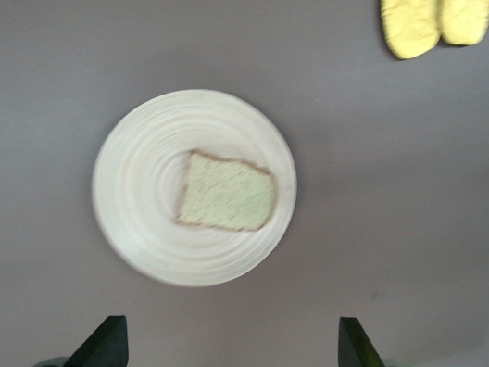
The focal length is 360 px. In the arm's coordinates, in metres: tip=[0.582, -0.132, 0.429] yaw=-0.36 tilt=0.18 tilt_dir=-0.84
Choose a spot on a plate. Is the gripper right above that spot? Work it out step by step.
Plate: at (140, 168)
Going straight down, the gripper lands at: (208, 199)
Offset right in the image ~ -0.102 m
Offset up in the image ~ 0.051 m
Image right, in the arm's axes = (cos(yaw), sin(yaw)) = (cos(-0.36), sin(-0.36)) = (0.936, -0.352)
Image up, in the arm's axes = (-sin(yaw), cos(yaw)) = (0.352, 0.936)
Move = offset right * image right + offset up * image up = -0.102 * (0.936, -0.352) + 0.051 * (0.352, 0.936) = (-0.078, 0.084) m
Target = tip + move = (0.582, -0.132) + (-0.078, 0.084) = (0.504, -0.048) m
Distance to move = sqrt((-0.078)**2 + 0.084**2) = 0.115 m
Lined up (within 0.02 m)? 0.115 >= 0.02, so no
